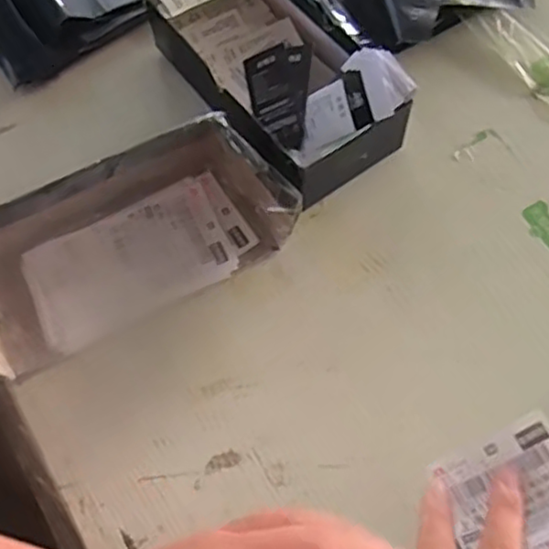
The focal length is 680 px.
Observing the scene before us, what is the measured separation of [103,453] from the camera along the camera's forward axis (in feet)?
1.514

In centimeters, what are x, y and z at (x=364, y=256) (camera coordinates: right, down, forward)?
(6.7, -1.3, 50.7)

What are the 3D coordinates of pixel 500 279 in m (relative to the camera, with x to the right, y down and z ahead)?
(0.164, 0.004, 0.495)

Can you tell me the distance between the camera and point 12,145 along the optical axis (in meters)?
0.580

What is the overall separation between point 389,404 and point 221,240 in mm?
168

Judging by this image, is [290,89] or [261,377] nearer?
[261,377]

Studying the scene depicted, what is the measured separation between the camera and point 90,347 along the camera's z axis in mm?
489

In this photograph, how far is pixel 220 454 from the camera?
453mm

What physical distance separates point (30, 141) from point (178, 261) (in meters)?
0.191

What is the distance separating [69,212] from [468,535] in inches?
13.48

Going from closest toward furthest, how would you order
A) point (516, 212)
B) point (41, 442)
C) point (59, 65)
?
point (41, 442) → point (516, 212) → point (59, 65)

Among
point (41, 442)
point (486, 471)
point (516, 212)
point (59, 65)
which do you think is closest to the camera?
point (486, 471)

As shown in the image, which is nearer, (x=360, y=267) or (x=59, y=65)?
(x=360, y=267)

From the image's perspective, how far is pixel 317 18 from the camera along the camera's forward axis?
539mm

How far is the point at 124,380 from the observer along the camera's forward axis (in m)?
0.481

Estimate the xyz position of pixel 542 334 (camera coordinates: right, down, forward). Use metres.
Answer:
(0.186, 0.042, 0.475)

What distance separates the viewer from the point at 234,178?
50.9cm

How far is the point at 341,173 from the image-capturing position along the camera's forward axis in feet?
1.690

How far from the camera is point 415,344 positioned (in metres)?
0.481

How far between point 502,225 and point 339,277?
0.131 metres

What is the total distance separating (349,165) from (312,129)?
0.039 metres

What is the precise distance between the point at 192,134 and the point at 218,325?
0.463ft

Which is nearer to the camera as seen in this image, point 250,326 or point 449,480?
point 449,480
